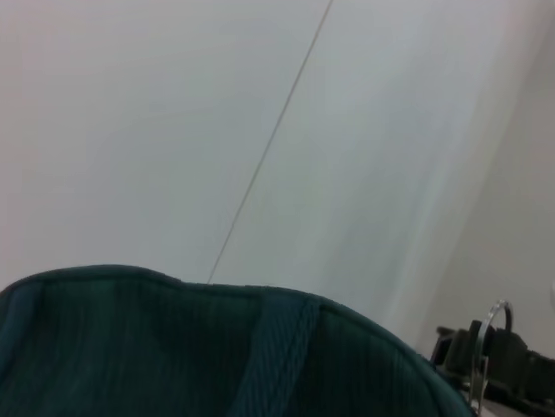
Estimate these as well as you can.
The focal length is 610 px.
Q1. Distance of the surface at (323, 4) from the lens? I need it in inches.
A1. Maybe 26.9 in.

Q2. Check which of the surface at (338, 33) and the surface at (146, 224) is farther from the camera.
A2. The surface at (338, 33) lies farther out.

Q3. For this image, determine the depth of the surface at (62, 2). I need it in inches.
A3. Close to 16.5 in.

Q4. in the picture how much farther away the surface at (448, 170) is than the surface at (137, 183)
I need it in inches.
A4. About 28.1 in further away.

